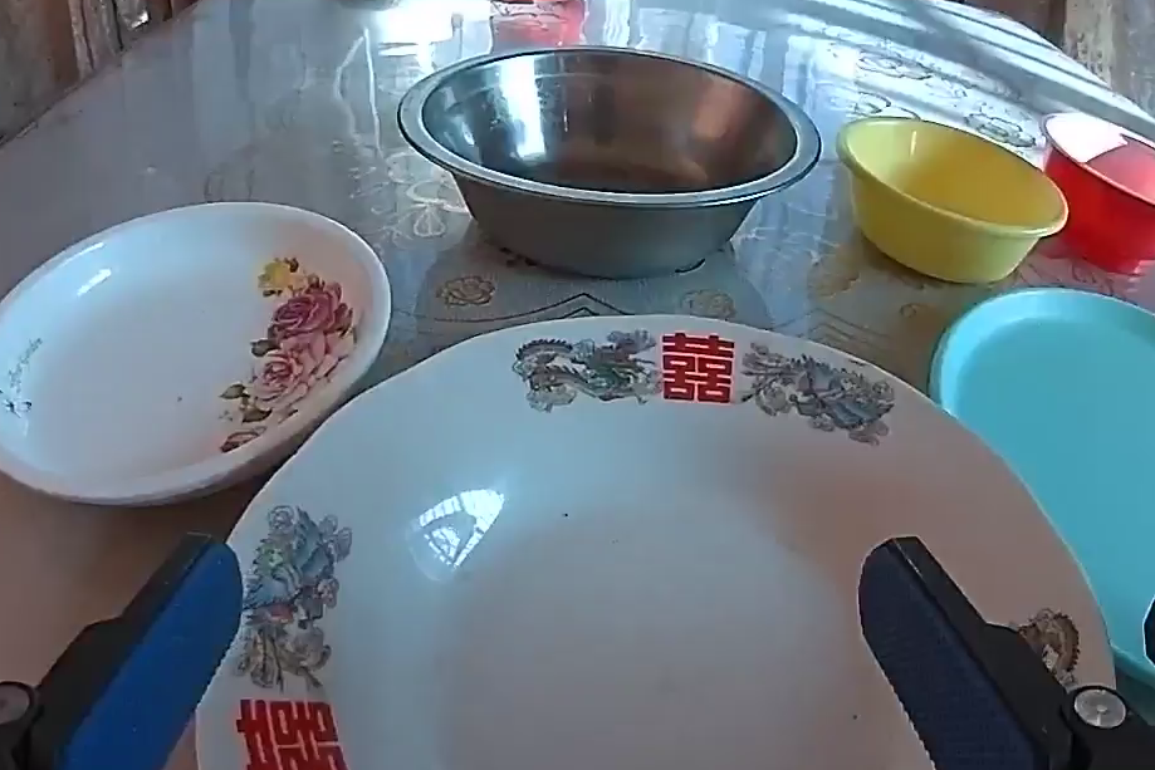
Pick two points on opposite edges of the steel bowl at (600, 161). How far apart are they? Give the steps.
True span ≈ 14.5 cm
Edge pixels: (403, 132), (785, 187)
Apparent span = √((785 - 403)² + (187 - 132)²) = 386 px
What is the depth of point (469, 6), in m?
0.641
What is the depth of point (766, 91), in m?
0.345
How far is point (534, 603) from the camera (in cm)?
17.8
